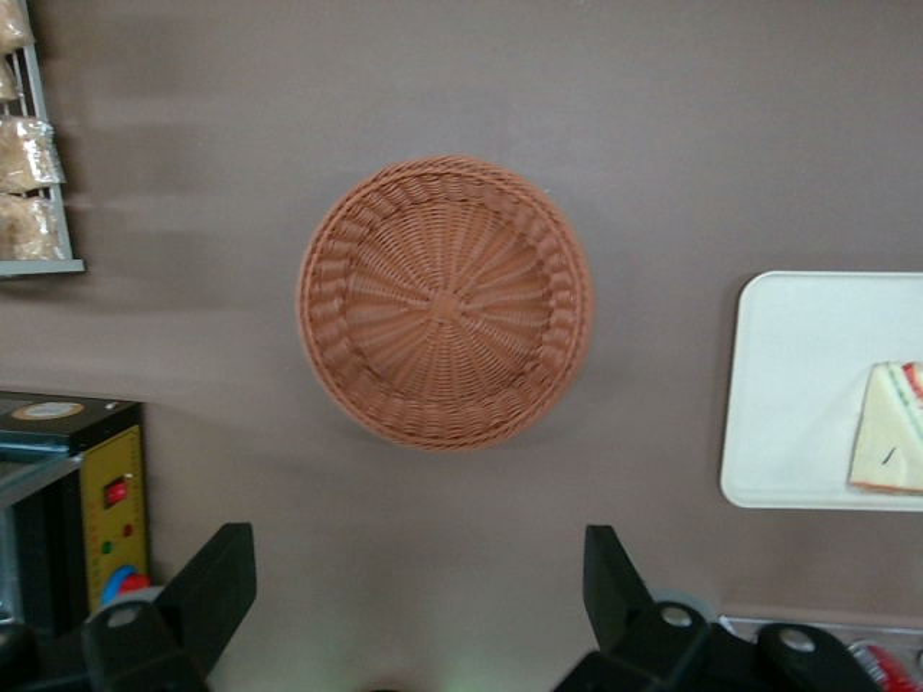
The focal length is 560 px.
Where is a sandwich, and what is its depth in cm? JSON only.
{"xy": [891, 449], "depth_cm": 61.5}
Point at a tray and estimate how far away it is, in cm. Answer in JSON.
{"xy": [806, 389], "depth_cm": 60.8}
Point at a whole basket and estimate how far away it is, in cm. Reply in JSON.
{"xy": [444, 303], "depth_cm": 59.2}
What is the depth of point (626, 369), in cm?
61.3
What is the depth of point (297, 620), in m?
0.692
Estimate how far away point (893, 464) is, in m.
0.619
